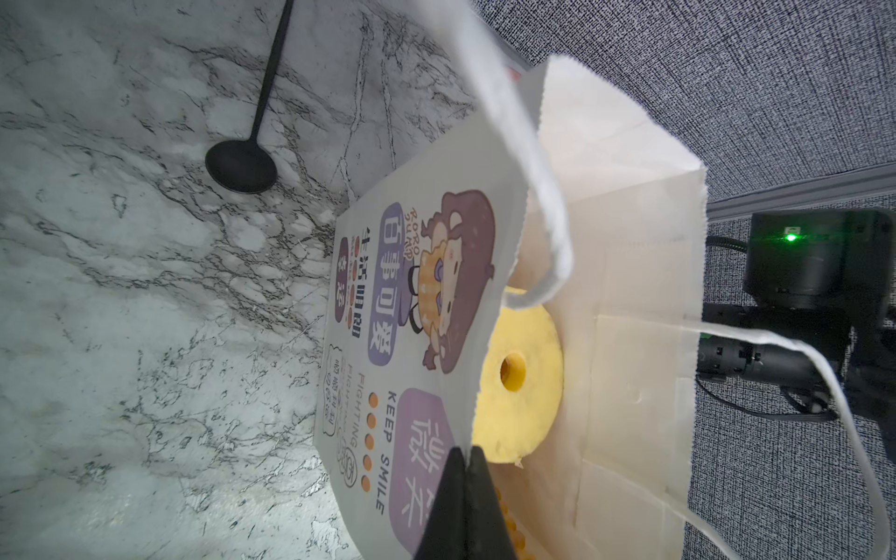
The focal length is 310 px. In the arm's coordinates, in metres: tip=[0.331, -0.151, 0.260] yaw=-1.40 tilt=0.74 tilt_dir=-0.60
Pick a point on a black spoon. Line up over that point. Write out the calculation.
Black spoon: at (241, 166)
Going straight down, the gripper lands at: (399, 420)
Error right in the image ≈ -0.062 m
Error up in the image ≈ 0.152 m
Image right, in the arm's axes = (cos(yaw), sin(yaw)) = (cos(-1.40), sin(-1.40)) = (0.170, -0.985)
Image up, in the arm's axes = (-sin(yaw), cos(yaw)) = (0.985, 0.170)
Move = error right × image right + error up × image up = -0.062 × (0.170, -0.985) + 0.152 × (0.985, 0.170) = (0.139, 0.087) m
New position = tip + move = (0.331, -0.151) + (0.139, 0.087) = (0.470, -0.064) m
Length of the move = √(0.139² + 0.087²) = 0.164 m
Already lined up (within 0.02 m)? 0.164 ≥ 0.02, so no
